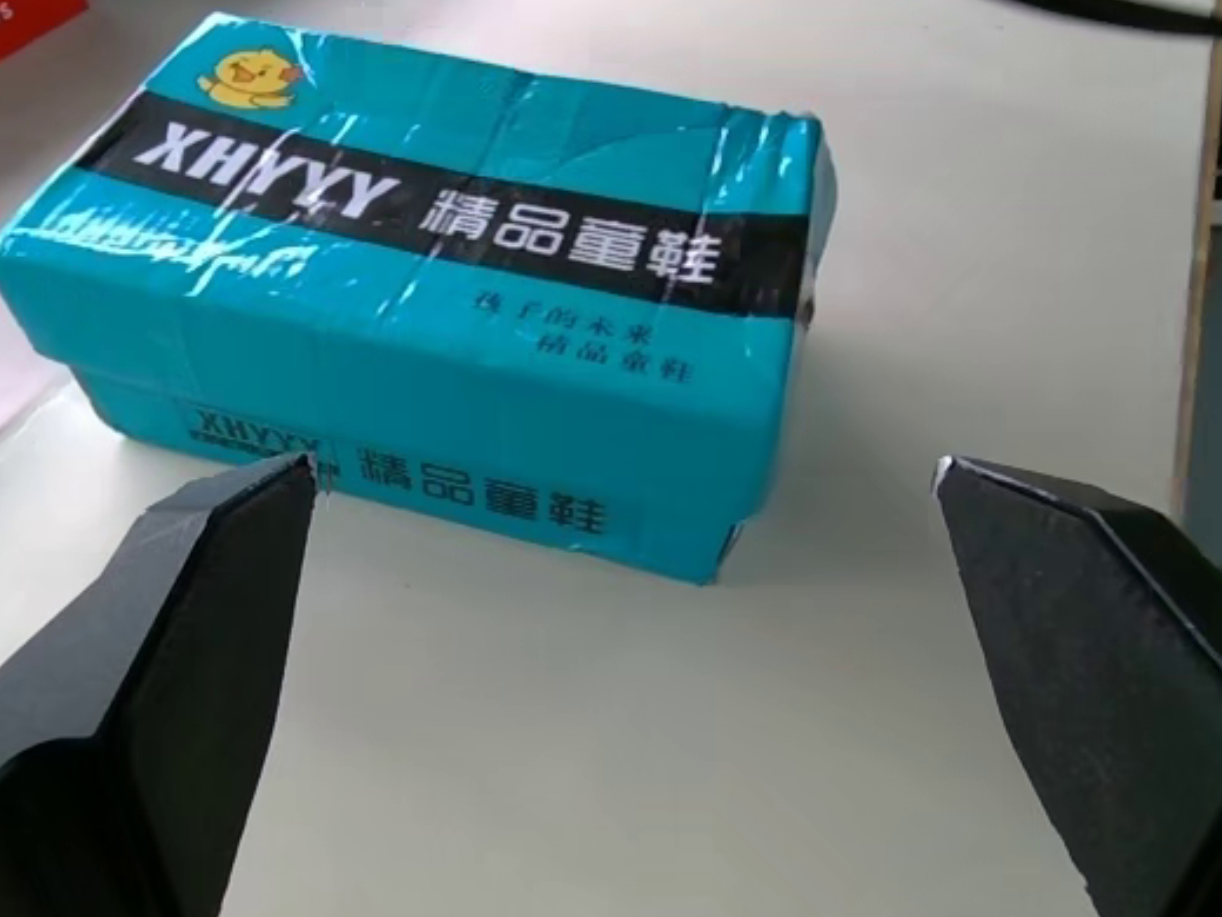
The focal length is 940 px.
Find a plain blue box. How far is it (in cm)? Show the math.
Pixel: (508, 292)
Endpoints: (46, 186), (790, 358)
Apparent size = √((790 - 46)² + (358 - 186)²) = 764 px
True size ≈ 22.0 cm
Depth = focal length × true size / apparent size = 940 × 22.0 / 764 = 27.1 cm
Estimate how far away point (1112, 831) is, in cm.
7.2
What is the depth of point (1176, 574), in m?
0.069
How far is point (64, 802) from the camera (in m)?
0.061
